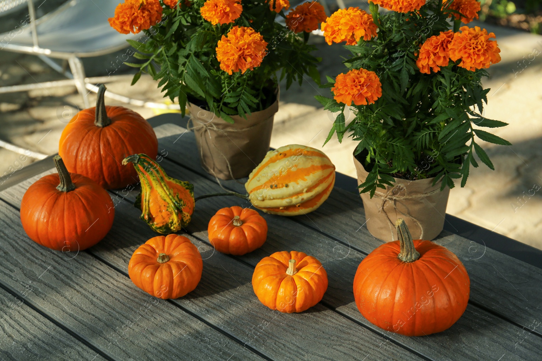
What length does the orange marigold flower at 348,26 have? A rough figure will do. Tell me briefly.

Roughly 7 cm.

Measure the width of the white and orange striped gourd at 291,181 from the image. A rough figure will do. Tell me briefly.

The white and orange striped gourd at 291,181: about 10 cm.

Judging by the image, how wide do you think the ribbed pumpkin at 411,286 is? A rough figure will do. Tell me briefly.

About 14 cm.

Estimate the true distance between the orange marigold flower at 348,26 and the white and orange striped gourd at 291,181. A rough figure will do. Tell me briefly.

It comes to 26 cm.

Which one's nearer, the orange marigold flower at 348,26 or the white and orange striped gourd at 291,181? Tell me briefly.

The orange marigold flower is nearer the lens.

